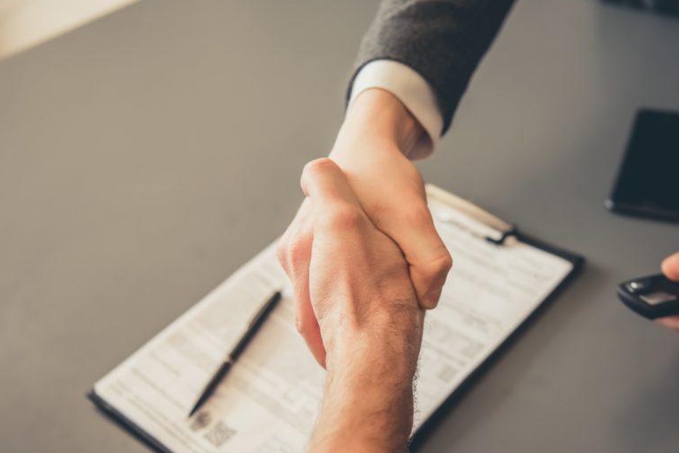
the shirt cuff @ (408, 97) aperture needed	7.4 cm
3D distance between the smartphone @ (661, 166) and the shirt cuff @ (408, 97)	19.9 cm
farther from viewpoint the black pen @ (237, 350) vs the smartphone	the smartphone
